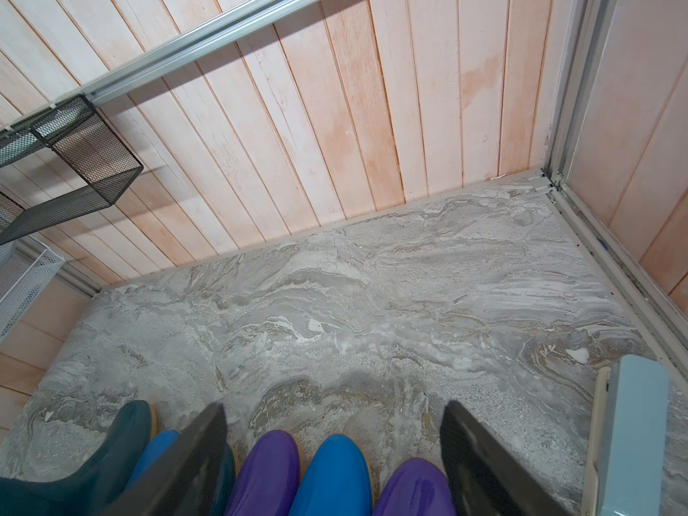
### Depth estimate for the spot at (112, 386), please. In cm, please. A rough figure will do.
Approximately 57 centimetres.

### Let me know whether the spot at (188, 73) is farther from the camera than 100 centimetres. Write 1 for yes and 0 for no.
0

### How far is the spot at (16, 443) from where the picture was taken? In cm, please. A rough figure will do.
56 centimetres or so.

